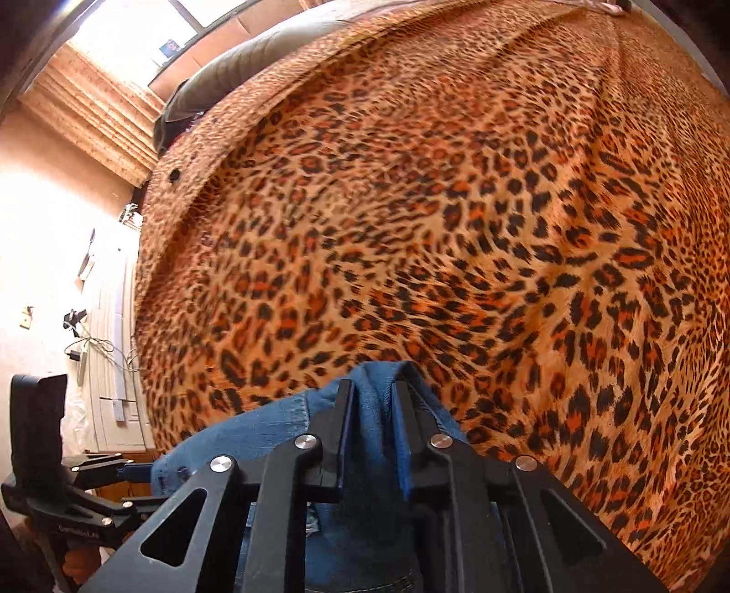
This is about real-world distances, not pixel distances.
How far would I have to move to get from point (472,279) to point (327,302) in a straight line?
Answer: 3.5 inches
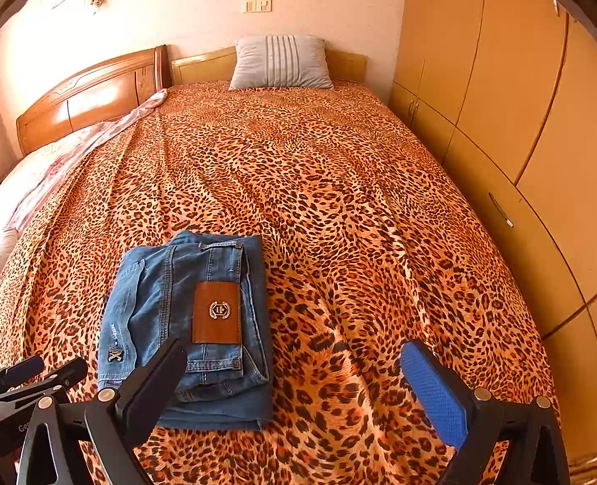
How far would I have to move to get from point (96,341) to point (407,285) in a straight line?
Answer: 17.4 inches
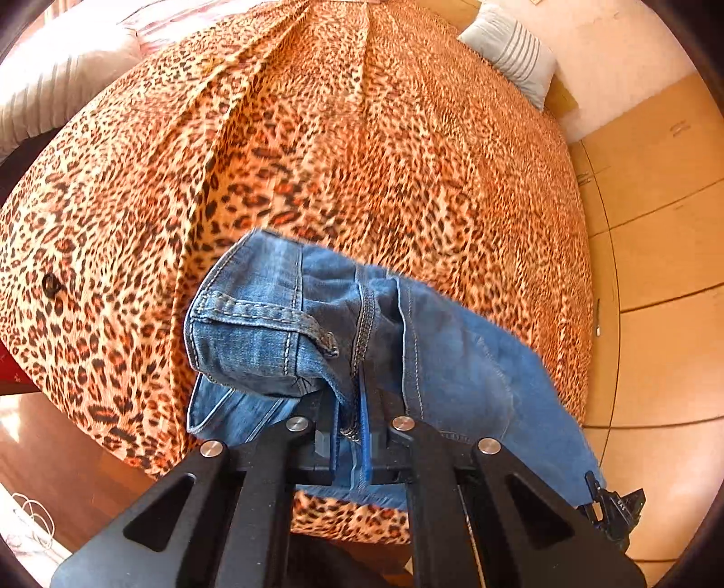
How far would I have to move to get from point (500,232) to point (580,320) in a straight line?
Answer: 16.2 inches
